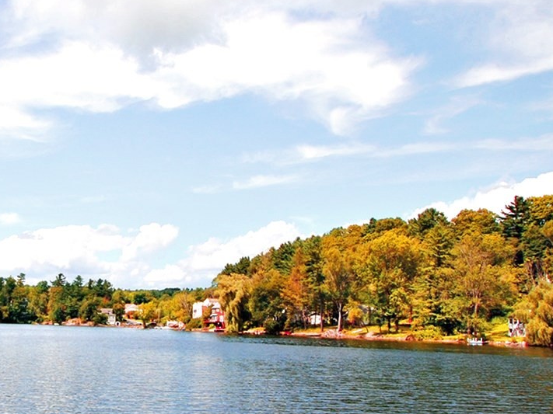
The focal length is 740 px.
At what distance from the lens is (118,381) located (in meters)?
57.6

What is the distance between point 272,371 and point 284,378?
7.17 m

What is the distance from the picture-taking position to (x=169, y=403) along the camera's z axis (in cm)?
4430

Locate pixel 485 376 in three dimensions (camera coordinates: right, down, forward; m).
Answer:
(17.92, 14.53, 61.64)

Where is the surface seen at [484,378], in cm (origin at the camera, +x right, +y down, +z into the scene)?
(1727, 1425, 5962)

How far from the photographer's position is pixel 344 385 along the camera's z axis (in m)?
55.0

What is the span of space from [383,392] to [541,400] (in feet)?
34.7

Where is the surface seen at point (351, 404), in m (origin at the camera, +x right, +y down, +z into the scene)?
(4.58, 12.11, 44.42)

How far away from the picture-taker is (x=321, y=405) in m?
44.1

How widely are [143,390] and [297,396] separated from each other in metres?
11.0

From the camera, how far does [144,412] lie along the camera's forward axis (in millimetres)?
40077

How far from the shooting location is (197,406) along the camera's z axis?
142 ft

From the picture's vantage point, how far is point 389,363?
3030 inches

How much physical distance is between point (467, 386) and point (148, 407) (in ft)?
80.6

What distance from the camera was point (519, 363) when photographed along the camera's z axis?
7622 centimetres

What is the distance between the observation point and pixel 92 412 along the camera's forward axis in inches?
1579
